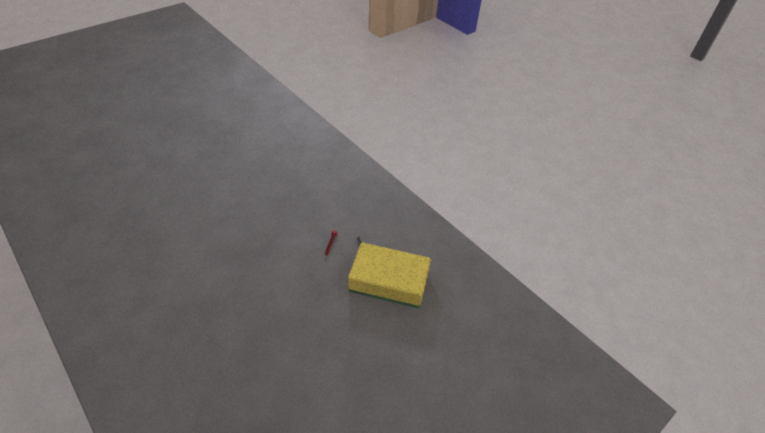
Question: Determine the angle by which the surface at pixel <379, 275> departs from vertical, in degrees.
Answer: Approx. 90°.

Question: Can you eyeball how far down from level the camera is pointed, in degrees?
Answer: Approx. 47°.

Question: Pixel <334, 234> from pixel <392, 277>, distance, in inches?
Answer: Approx. 5.2 inches.

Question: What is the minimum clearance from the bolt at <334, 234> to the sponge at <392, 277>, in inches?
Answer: Approx. 1.8 inches.

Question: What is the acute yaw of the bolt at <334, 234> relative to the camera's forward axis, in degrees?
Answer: Approx. 10°.

